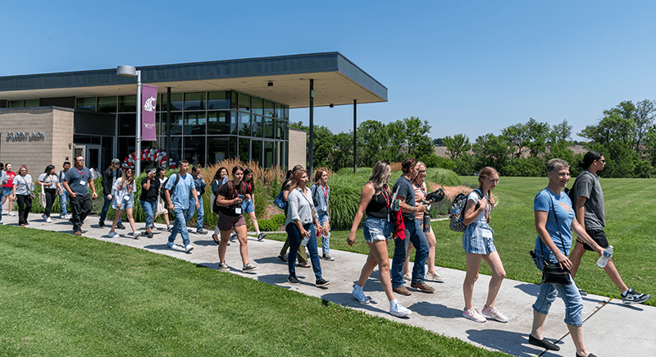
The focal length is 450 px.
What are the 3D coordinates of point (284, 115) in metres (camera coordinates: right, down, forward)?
(-2.65, -3.82, 27.17)

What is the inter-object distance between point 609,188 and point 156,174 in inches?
1060

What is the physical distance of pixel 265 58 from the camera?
55.6 ft

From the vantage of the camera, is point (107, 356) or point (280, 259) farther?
point (280, 259)

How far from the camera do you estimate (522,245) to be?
32.4 feet

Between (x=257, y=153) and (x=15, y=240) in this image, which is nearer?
(x=15, y=240)

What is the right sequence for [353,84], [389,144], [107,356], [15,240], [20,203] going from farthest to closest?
[389,144], [353,84], [20,203], [15,240], [107,356]

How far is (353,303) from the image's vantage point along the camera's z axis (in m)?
5.61

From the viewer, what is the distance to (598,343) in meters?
4.37

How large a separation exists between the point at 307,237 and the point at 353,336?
6.05 feet

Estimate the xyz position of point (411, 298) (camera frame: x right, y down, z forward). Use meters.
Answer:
(1.09, 1.56, 5.86)

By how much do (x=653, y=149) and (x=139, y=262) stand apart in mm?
76988

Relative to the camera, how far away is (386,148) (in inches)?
2270

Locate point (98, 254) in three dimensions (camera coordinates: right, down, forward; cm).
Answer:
(-404, 134, 792)

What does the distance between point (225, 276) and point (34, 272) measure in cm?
279

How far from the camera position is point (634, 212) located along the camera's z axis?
15.8 m

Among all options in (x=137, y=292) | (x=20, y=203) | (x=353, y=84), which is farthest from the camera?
(x=353, y=84)

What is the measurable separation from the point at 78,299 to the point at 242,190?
2.69 m

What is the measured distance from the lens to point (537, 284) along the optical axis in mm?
6523

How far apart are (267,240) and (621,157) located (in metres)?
66.3

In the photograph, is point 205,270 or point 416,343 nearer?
point 416,343

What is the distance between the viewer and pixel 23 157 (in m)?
21.0

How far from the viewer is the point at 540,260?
413 centimetres
